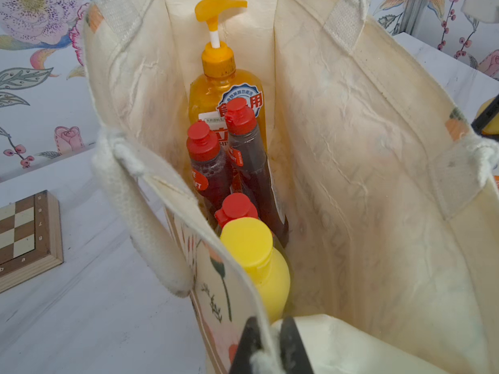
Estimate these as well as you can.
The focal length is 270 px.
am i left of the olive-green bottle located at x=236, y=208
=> no
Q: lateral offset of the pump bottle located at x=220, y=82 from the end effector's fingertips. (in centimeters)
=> left by 5.5 cm
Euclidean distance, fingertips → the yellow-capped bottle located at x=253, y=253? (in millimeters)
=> approximately 44 mm
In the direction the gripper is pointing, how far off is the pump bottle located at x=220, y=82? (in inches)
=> approximately 9.4 in
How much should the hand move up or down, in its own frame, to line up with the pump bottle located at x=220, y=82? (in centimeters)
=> up by 4.4 cm
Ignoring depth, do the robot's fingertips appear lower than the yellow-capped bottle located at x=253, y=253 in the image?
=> yes
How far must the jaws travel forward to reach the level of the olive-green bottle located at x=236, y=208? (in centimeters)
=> approximately 10.6 cm
